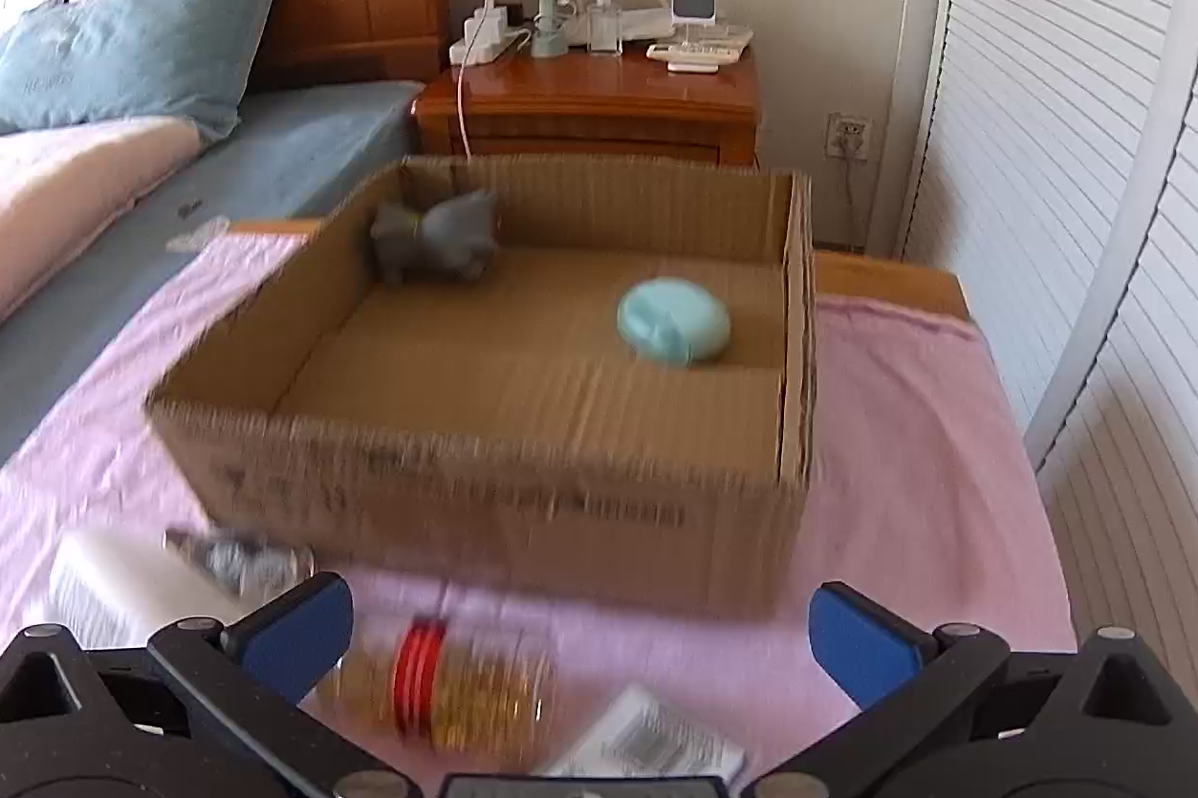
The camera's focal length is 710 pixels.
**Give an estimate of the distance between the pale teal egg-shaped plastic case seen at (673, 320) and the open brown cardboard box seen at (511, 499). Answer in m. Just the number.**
0.145

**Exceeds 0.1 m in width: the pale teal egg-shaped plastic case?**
no

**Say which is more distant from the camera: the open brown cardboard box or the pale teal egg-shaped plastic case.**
pale teal egg-shaped plastic case

